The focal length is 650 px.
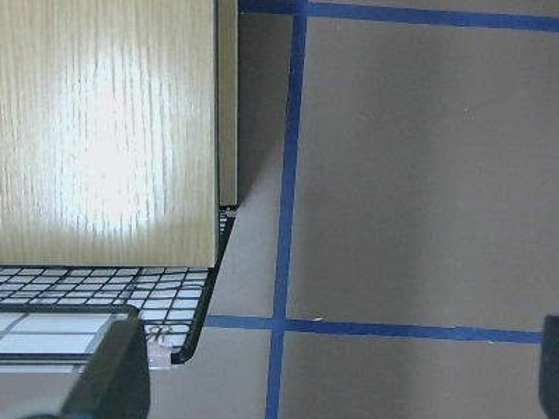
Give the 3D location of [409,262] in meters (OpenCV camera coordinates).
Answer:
(0.099, 0.040, 0.492)

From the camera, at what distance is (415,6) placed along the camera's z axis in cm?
46.0

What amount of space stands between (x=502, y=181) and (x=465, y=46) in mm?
103

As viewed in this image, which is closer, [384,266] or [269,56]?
[269,56]

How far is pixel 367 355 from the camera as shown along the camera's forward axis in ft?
1.657

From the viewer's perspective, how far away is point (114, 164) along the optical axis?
401 millimetres

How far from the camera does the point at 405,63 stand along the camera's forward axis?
0.467m

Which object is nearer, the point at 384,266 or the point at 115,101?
the point at 115,101

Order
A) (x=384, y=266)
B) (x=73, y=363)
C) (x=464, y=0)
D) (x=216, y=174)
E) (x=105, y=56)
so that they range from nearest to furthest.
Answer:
(x=73, y=363)
(x=105, y=56)
(x=216, y=174)
(x=464, y=0)
(x=384, y=266)

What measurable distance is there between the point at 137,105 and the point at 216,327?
0.619 ft

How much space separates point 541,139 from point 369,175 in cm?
13.0

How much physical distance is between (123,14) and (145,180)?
10.1 cm

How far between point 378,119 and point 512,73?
10.2 centimetres

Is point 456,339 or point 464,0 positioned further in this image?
point 456,339

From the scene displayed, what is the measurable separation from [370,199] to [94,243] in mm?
200

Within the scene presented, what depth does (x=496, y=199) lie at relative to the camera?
484 millimetres

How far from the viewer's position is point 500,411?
512 millimetres

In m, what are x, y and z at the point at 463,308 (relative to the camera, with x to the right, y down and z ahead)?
(0.140, 0.076, 0.498)

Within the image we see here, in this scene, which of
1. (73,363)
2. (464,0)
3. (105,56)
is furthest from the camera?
(464,0)

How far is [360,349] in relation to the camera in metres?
0.504

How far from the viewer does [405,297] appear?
0.497 metres

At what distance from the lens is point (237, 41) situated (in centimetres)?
43.0

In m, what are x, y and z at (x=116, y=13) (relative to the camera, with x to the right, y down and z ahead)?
(-0.097, -0.117, 0.384)
